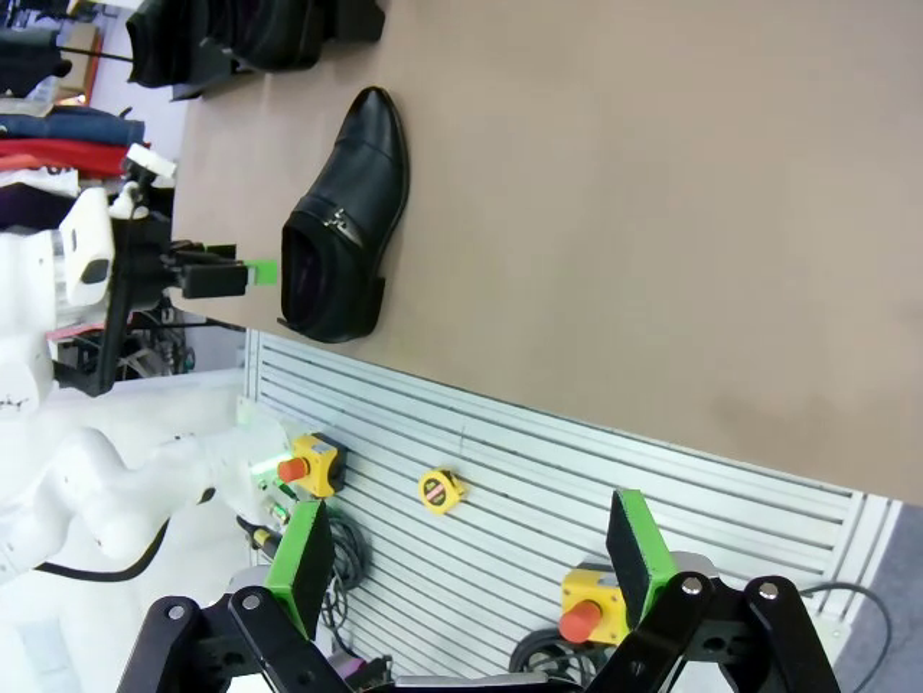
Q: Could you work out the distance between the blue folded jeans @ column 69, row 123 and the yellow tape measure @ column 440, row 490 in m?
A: 1.586 meters.
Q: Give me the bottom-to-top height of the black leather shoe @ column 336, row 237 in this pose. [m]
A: 0.090 meters.
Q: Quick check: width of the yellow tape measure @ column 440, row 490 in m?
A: 0.059 meters.
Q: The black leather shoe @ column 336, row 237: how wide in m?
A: 0.102 meters.
